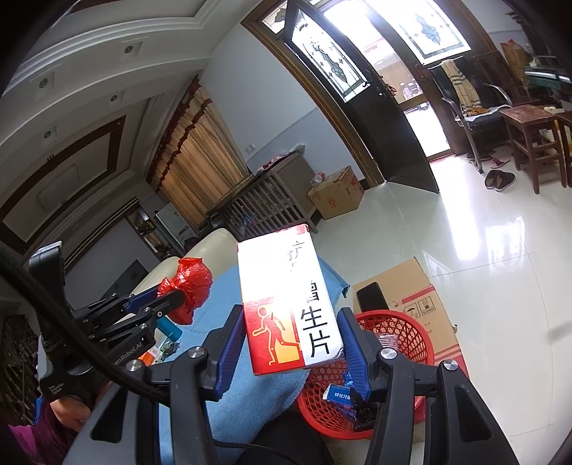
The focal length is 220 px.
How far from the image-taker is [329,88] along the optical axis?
1.888 meters

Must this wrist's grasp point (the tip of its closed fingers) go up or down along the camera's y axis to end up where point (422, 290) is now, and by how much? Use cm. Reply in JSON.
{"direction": "down", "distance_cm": 6.8}

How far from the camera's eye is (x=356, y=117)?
1947 mm

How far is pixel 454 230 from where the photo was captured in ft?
3.692

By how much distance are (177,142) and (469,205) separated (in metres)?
4.266

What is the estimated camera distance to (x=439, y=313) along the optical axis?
42.7 centimetres

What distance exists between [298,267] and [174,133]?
424.1 cm

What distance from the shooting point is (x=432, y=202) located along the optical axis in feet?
4.882

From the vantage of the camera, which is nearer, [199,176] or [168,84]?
[168,84]

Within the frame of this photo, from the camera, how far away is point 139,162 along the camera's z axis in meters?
3.724

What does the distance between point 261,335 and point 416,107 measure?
275.0cm

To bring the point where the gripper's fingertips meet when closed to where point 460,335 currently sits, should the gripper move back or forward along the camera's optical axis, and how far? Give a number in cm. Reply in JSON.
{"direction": "forward", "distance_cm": 53.1}

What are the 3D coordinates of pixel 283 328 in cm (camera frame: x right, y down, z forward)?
(-0.3, 3.9, 10.7)

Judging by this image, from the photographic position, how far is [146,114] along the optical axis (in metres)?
2.487

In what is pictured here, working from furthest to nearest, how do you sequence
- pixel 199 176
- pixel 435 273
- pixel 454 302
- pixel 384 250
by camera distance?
pixel 199 176 > pixel 384 250 > pixel 435 273 > pixel 454 302

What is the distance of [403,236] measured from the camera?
1.450m

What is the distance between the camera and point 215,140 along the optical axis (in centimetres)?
295.0

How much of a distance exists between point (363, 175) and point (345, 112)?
31.34 inches

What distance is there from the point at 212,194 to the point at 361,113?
294.9 cm

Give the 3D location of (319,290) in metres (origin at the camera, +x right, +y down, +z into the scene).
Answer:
(0.016, 0.021, 0.113)

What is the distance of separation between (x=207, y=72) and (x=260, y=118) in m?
1.187

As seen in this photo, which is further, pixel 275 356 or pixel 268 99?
pixel 268 99

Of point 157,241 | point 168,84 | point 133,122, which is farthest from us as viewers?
point 157,241

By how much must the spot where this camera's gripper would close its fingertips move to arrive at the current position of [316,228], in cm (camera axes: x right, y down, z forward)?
(31.4, -29.5, 230.6)

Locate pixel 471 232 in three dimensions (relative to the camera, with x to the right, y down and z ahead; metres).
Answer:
(1.122, -0.120, 1.004)

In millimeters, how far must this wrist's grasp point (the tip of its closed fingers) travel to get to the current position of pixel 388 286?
563

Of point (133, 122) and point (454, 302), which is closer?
point (454, 302)
